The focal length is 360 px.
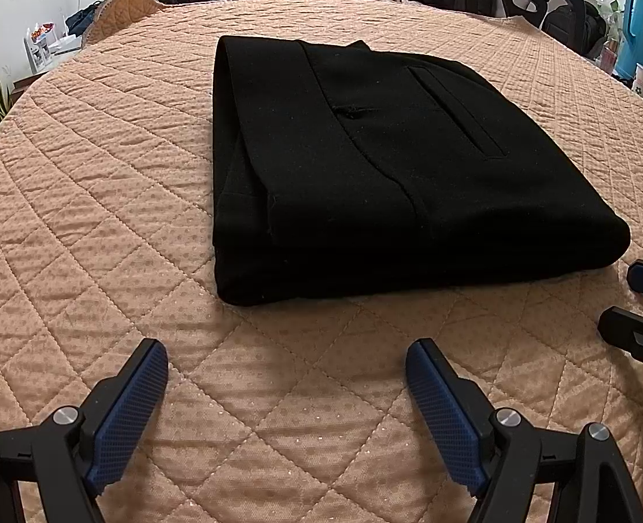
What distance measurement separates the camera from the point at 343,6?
1.487ft

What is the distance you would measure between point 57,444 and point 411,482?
99 millimetres

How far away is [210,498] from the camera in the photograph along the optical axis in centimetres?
8.7

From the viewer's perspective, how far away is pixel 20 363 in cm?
10.1

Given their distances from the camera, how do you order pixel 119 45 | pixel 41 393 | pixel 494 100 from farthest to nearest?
pixel 119 45
pixel 494 100
pixel 41 393

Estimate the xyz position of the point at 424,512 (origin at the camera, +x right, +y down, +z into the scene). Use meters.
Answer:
(0.034, 0.079, 0.088)

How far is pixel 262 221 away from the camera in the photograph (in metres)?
0.121

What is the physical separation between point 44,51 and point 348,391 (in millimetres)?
1936

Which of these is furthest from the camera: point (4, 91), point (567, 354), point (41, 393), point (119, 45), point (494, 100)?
point (4, 91)

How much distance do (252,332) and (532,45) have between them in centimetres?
66.2

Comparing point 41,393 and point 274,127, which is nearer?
point 41,393

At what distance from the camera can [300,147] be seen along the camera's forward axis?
0.479 feet

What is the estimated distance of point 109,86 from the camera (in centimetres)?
24.8

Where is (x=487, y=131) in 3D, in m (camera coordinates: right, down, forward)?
(0.092, -0.069, 0.169)

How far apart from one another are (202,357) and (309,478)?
0.180ft

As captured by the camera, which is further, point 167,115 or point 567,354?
point 167,115

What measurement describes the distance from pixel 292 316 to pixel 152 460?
7.2cm

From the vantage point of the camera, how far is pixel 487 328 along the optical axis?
13.1 centimetres

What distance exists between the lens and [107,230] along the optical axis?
0.482ft

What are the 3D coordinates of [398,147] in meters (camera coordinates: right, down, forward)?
(0.036, -0.051, 0.153)

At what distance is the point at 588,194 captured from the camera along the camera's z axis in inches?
5.84

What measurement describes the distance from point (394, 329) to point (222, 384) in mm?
64

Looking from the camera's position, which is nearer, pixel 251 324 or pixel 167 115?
pixel 251 324
